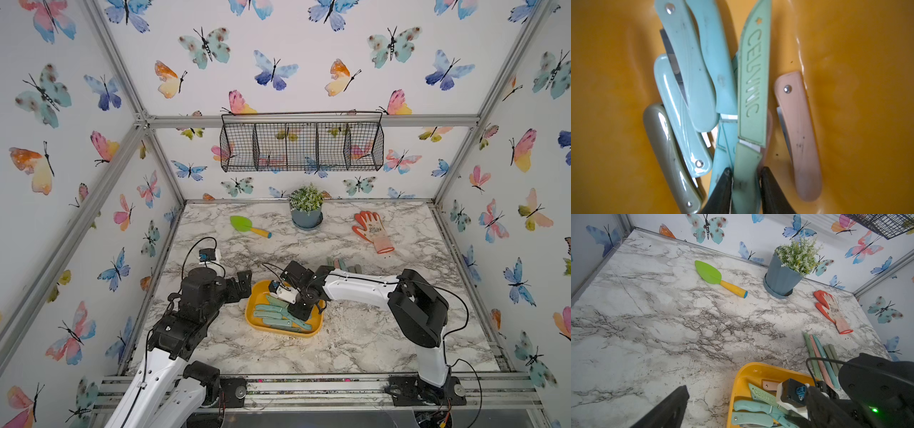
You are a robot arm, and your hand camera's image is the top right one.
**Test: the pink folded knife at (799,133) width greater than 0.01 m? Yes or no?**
Yes.

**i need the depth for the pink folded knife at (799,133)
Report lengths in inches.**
3.6 in.

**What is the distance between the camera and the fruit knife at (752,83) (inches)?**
2.7 in.

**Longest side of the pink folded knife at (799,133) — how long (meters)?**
0.099 m.

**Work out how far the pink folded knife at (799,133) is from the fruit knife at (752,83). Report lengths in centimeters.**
5.5 cm.

